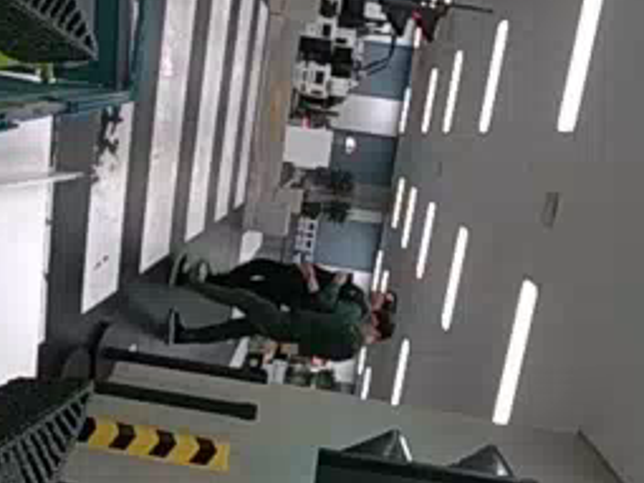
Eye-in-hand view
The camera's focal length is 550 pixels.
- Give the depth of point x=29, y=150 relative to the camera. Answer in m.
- Approx. 0.589 meters.
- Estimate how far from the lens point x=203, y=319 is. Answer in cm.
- Approx. 526.3 centimeters.
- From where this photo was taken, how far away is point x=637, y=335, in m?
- Approx. 2.817 meters.
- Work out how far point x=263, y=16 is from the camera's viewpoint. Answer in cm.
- Approx. 581.7 centimeters.
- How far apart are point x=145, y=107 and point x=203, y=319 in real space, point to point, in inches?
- Approx. 109.4 inches.
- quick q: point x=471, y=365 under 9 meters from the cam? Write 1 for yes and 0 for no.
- 1
